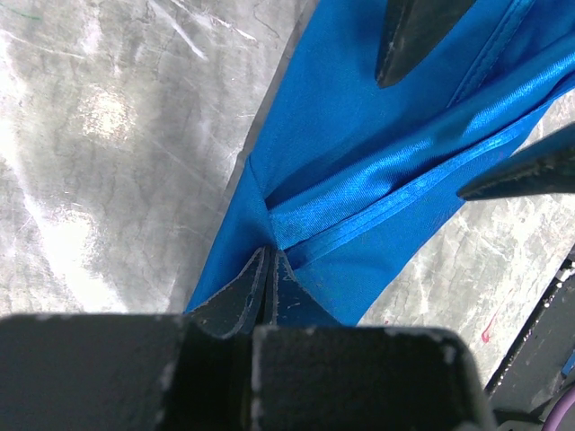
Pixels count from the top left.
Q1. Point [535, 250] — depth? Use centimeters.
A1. 21.6 centimeters.

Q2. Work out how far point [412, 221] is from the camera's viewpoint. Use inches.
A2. 6.6 inches.

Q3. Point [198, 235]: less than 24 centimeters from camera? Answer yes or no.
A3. Yes.

